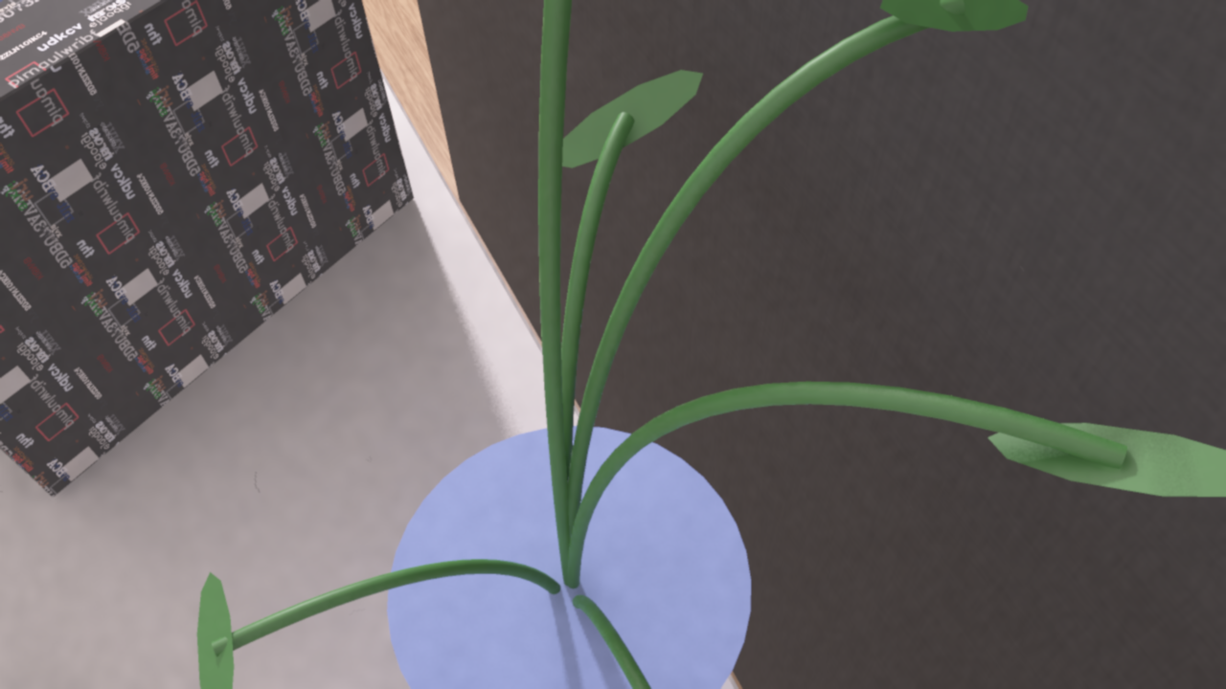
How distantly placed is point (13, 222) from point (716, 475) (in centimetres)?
57.4

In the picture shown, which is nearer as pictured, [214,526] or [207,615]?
[207,615]

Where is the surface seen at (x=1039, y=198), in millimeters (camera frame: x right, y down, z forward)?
(149, -51, 352)

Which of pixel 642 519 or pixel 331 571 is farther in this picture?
pixel 331 571

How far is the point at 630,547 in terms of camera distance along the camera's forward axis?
309 mm

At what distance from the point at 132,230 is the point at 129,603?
0.150 meters

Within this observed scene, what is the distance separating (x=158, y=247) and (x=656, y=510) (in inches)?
9.53

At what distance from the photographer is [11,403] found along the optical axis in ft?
1.293

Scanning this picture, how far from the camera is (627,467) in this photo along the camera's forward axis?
1.069ft

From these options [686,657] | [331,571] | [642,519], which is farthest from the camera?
[331,571]

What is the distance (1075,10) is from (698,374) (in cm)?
48.4

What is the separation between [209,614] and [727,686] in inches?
8.28

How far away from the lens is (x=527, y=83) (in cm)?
88.9

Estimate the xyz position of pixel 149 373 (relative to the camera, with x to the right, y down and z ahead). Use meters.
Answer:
(-0.205, 0.013, 0.445)

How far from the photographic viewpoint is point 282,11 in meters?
0.407

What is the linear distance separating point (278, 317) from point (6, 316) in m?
0.134

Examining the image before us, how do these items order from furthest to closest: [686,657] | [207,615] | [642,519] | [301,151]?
[301,151] → [642,519] → [686,657] → [207,615]

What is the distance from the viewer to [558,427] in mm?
231

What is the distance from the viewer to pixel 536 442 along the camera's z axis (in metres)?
0.332

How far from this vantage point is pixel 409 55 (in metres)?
1.648

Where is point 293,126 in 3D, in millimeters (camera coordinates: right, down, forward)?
(-140, -96, 442)

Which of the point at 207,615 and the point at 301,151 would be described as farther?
the point at 301,151

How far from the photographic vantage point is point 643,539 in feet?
1.020
